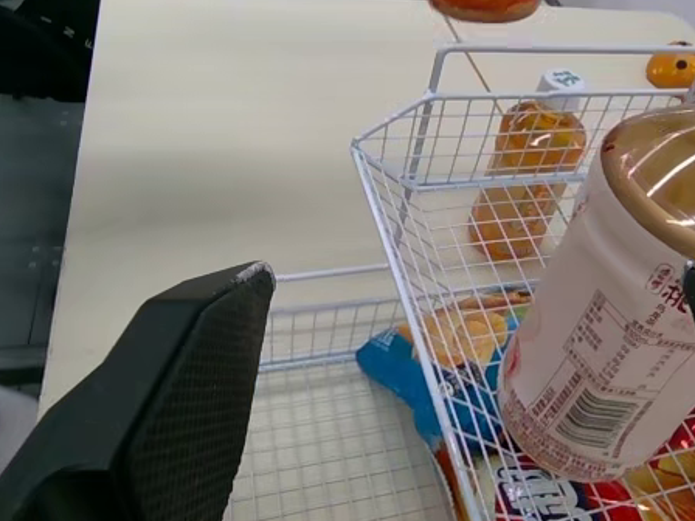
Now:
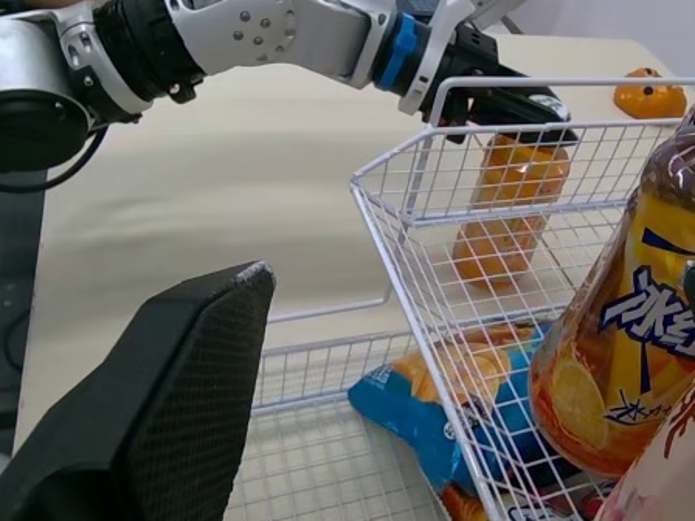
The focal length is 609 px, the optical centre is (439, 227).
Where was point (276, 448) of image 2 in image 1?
[285, 403]
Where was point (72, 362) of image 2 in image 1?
[96, 314]
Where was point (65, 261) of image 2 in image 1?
[94, 220]
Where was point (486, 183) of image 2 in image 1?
[496, 152]
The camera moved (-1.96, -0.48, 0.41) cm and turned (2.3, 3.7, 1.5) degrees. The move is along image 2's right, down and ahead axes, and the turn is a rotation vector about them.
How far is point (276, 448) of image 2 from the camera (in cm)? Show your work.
Same point in image 1: (285, 403)
Lens distortion: small
Without the rotation = (285, 403) rotated by (-2.3, -3.7, -1.5) degrees = (245, 438)
Parallax in x = 245 - 276 = -31 px
Pixels from centre = 245 - 439 = -194 px
Depth = (focal length * move right - pixels from centre * move ahead) / parallax = (609 * (-1.96) - (-194) * 0.41) / (-31) = (-1193.64 - (-79.54)) / (-31) = -1114.1 / (-31) = 35.9 cm
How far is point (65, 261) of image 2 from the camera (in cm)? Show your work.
Same point in image 1: (94, 220)
Lens distortion: small
Without the rotation = (94, 220) rotated by (-2.3, -3.7, -1.5) degrees = (40, 255)
Parallax in x = 40 - 65 = -25 px
Pixels from centre = 40 - 439 = -399 px
Depth = (focal length * move right - pixels from centre * move ahead) / parallax = (609 * (-1.96) - (-399) * 0.41) / (-25) = (-1193.64 - (-163.59)) / (-25) = -1030.05 / (-25) = 41.2 cm
